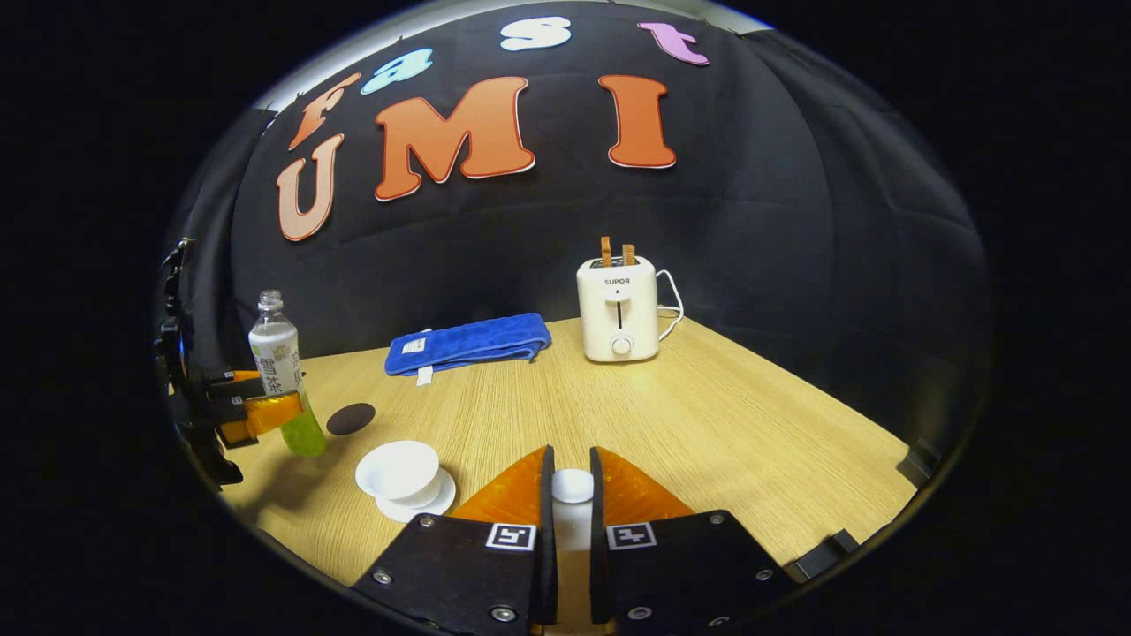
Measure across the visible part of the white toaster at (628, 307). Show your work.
Actual span: about 12.5 cm
Endpoints: (580, 311), (657, 306)
Span in pixels = sqrt((657 - 580)^2 + (311 - 306)^2) = 77 px
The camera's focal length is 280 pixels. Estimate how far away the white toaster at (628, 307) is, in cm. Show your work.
Depth = focal length * actual span / span in pixels = 280 * 12.5 / 77 = 45.5 cm
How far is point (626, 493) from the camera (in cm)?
9.4
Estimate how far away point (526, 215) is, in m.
0.602
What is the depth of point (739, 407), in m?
0.286
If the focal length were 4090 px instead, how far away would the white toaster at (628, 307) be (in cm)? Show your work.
Depth = focal length * actual span / span in pixels = 4090 * 12.5 / 77 = 664.0 cm
